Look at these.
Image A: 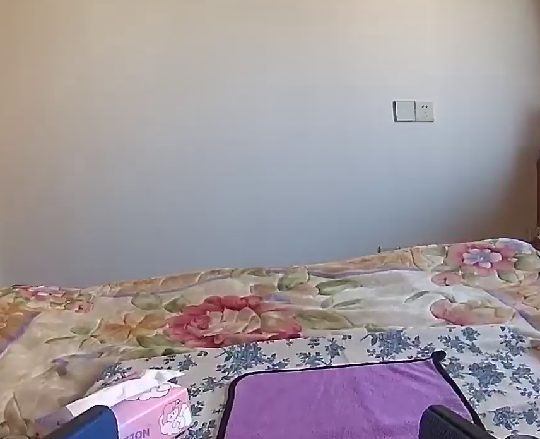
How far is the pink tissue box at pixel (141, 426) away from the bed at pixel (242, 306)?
approx. 54.5 cm
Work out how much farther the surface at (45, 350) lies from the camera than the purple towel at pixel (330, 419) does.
approx. 29.4 cm
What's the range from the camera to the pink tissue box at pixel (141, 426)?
approx. 44.5 cm
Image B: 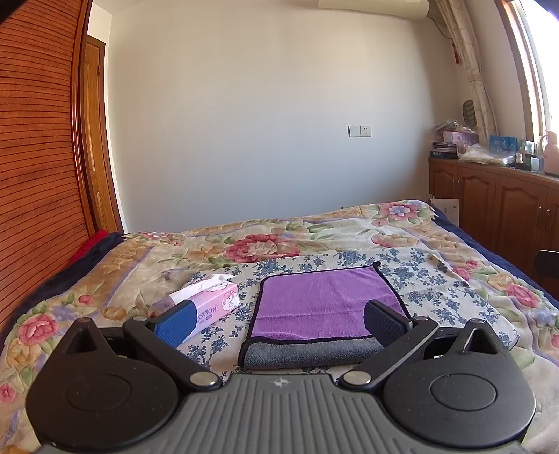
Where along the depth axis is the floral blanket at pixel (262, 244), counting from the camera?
approx. 95.7 cm
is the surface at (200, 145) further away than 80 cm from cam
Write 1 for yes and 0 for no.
1
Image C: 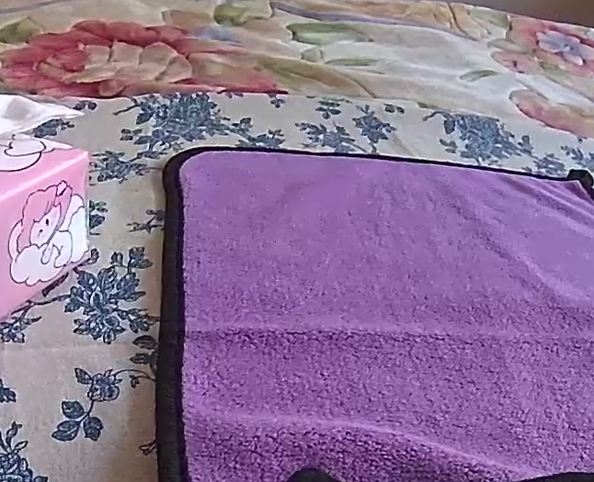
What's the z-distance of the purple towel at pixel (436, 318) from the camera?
approx. 28.5 cm
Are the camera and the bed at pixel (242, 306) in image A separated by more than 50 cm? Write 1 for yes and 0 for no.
1
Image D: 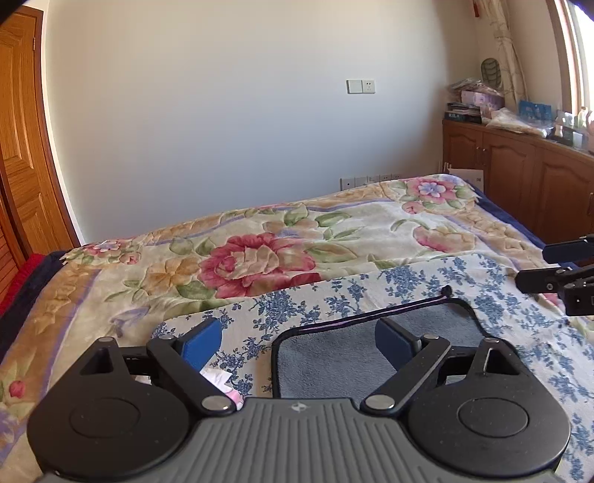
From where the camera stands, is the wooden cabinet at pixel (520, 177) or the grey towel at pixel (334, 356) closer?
the grey towel
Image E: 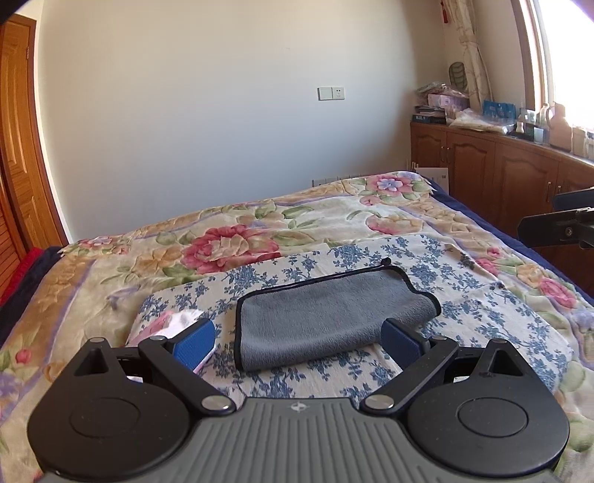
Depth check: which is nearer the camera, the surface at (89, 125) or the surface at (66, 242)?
the surface at (89, 125)
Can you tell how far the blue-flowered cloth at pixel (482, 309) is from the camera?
approx. 38.5 cm
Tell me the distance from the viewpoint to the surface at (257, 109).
approx. 148.4 cm
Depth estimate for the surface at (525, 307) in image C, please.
approx. 30.3 cm
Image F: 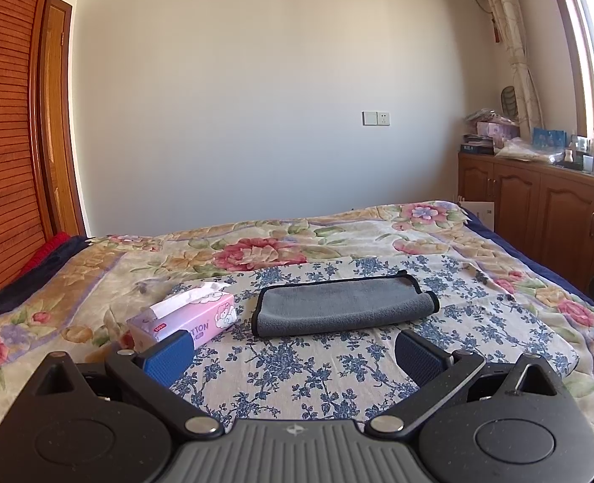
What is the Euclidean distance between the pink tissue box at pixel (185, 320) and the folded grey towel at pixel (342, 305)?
approx. 26.2 cm
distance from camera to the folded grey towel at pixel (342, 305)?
approx. 53.0 cm
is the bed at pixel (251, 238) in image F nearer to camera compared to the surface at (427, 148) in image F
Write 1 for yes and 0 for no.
1
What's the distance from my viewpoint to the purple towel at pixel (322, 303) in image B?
approx. 51.0 cm
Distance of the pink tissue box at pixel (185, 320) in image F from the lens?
approx. 41.9 cm
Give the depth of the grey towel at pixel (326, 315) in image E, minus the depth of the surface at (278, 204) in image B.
-149.9 cm
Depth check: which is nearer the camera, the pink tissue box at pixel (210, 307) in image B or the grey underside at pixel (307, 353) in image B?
the grey underside
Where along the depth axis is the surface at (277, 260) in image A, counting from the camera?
approx. 195.1 cm
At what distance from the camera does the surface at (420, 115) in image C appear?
approx. 52.5 cm
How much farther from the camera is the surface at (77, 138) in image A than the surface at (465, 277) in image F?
124.7 cm
